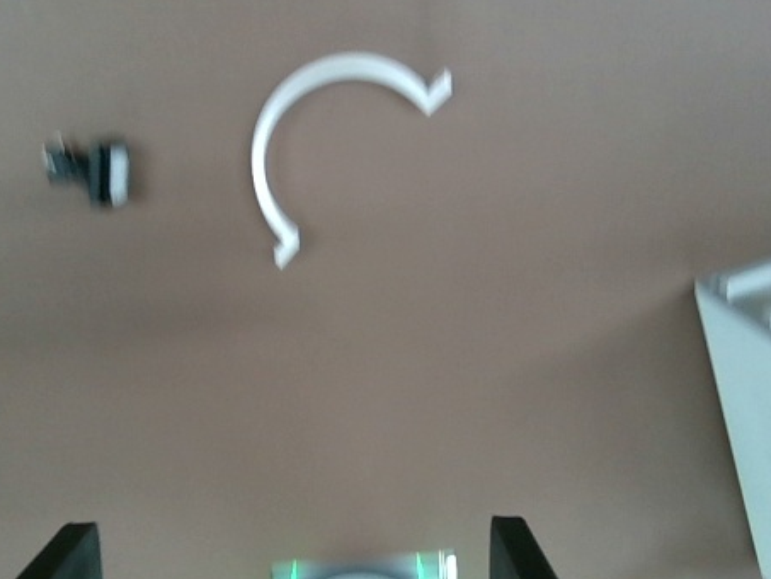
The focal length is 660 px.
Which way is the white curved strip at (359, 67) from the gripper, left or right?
right
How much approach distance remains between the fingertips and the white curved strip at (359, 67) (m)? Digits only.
0.360
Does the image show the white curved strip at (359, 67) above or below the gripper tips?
above
